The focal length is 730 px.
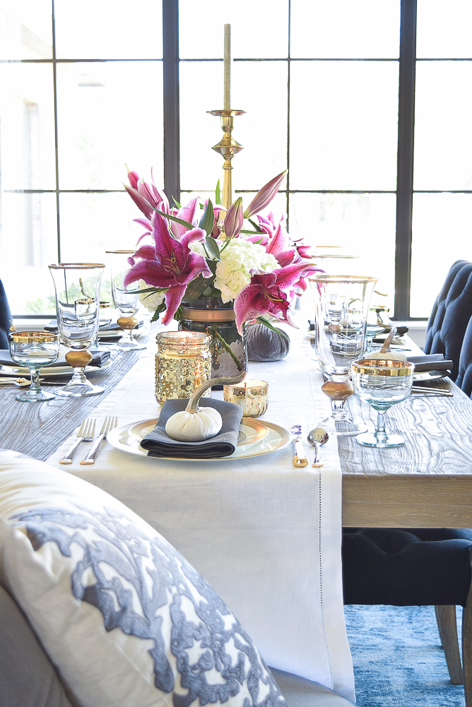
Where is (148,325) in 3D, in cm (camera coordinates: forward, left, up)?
(246, 30, 9)

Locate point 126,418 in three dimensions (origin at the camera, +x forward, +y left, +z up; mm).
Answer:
(1276, 193, -114)

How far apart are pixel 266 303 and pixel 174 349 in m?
0.18

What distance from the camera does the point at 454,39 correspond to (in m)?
3.73

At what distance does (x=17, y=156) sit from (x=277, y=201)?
141 centimetres

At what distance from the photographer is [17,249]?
3.94m

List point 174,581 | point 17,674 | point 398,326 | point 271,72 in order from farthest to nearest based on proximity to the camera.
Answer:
point 271,72 > point 398,326 > point 174,581 > point 17,674

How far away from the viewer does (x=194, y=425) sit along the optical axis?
102 cm

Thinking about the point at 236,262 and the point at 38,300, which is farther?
the point at 38,300

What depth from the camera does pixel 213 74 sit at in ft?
12.5

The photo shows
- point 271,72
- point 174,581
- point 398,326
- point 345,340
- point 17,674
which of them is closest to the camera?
point 17,674

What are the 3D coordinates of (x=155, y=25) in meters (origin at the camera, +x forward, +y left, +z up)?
(3.79, 0.42, 1.70)

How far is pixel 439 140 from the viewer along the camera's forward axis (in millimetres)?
3823

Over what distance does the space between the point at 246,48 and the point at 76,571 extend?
12.2ft

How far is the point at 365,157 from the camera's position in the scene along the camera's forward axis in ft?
12.7

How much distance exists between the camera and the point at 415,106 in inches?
149

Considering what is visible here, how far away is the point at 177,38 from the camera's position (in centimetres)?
378

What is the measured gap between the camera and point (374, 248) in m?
3.90

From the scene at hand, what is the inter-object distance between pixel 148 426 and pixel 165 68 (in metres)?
3.08

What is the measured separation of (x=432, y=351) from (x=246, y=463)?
174 centimetres

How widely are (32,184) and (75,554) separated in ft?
12.3

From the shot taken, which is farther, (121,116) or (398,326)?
(121,116)

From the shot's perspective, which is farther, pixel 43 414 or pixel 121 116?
pixel 121 116
